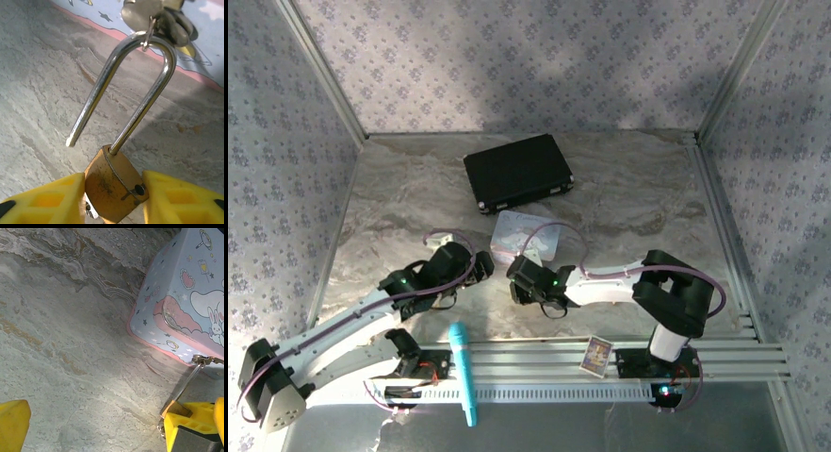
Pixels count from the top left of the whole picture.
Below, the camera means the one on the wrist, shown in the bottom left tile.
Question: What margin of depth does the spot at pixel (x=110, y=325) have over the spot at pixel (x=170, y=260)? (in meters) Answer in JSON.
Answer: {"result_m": 0.034}

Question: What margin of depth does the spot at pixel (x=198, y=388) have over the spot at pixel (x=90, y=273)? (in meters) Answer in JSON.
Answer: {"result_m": 0.049}

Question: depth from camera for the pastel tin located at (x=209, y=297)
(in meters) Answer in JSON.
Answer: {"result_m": 0.178}

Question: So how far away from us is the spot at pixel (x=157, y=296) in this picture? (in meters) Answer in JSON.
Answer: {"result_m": 0.172}

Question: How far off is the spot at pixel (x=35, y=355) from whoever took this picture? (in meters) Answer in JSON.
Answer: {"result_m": 0.177}

